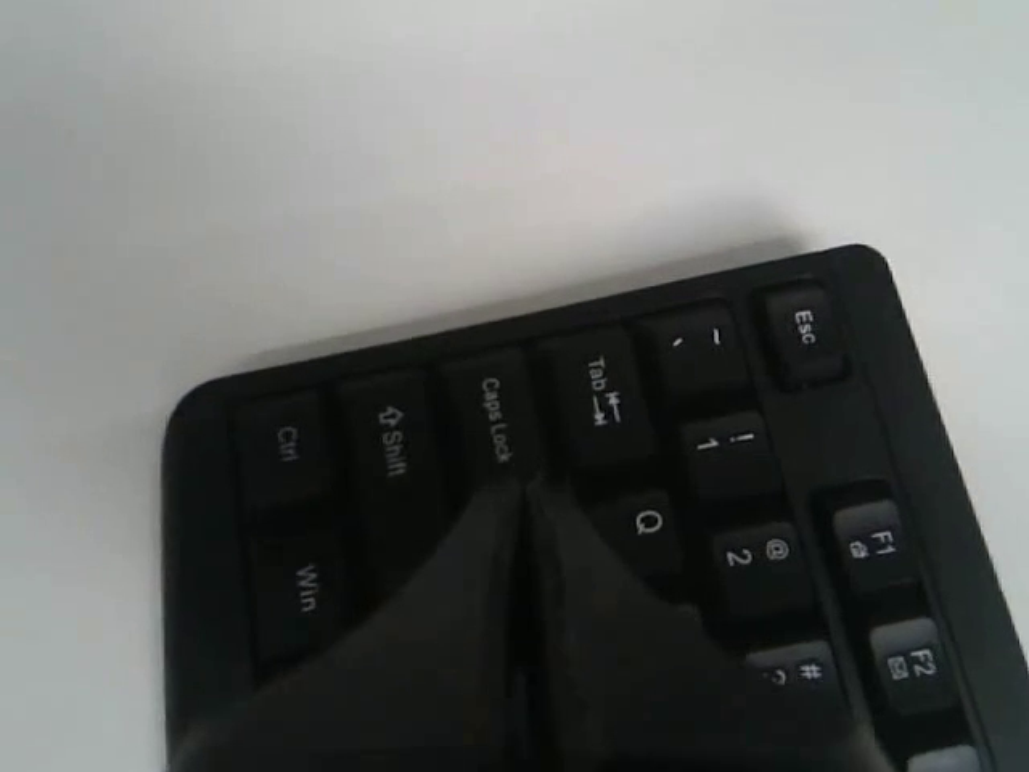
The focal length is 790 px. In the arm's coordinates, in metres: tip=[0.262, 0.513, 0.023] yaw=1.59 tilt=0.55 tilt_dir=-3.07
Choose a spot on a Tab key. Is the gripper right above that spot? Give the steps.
Tab key: at (600, 391)
Going straight down, the gripper lands at: (522, 563)
Gap right in the image ≈ 0.014 m
Gap up in the image ≈ 0.031 m
Image right, in the arm's axes = (cos(yaw), sin(yaw)) = (cos(1.59), sin(1.59)) = (-0.019, 1.000)
Image up, in the arm's axes = (-sin(yaw), cos(yaw)) = (-1.000, -0.019)
Move = gap right × image right + gap up × image up = 0.014 × (-0.019, 1.000) + 0.031 × (-1.000, -0.019) = (-0.031, 0.013) m
Target = tip + move = (0.262, 0.513) + (-0.031, 0.013) = (0.231, 0.526) m
Length of the move = √((-0.031)² + 0.013²) = 0.034 m
Lined up (within 0.02 m)? 0.034 ≥ 0.02, so no
